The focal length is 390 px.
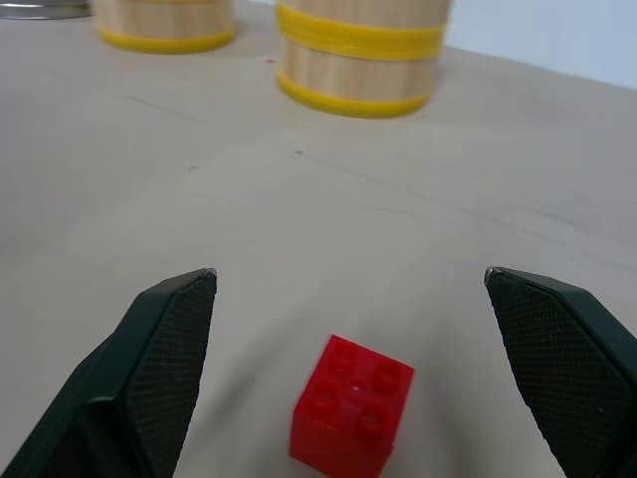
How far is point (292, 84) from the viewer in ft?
1.180

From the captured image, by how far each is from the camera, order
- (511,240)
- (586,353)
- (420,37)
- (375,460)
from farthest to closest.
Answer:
(420,37)
(511,240)
(375,460)
(586,353)

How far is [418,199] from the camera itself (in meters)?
0.253

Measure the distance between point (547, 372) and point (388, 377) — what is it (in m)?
0.054

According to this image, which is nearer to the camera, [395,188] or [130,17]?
[395,188]

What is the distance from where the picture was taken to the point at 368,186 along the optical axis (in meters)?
0.260

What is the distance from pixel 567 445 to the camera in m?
0.069

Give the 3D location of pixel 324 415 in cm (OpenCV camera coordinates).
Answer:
(0.3, 5.0, 11.0)

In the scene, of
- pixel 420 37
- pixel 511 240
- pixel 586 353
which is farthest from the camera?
pixel 420 37

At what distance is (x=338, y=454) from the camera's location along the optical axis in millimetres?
116

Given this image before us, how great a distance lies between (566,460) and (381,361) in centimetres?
5.9

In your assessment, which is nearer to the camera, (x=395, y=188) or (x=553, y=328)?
(x=553, y=328)

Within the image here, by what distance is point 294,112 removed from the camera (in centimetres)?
34.2

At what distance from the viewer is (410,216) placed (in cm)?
23.9

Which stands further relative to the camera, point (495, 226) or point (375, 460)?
point (495, 226)

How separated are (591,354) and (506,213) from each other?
20.4 cm

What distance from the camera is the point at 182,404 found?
7.6cm

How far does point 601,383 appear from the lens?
6.2 cm

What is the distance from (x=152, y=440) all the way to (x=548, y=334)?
0.074m

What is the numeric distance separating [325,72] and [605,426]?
323 mm

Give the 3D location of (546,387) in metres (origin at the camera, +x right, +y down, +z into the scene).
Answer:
(0.045, 0.029, 0.076)

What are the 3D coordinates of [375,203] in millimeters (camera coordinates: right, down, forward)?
(39, -21, 246)

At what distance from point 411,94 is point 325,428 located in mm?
314
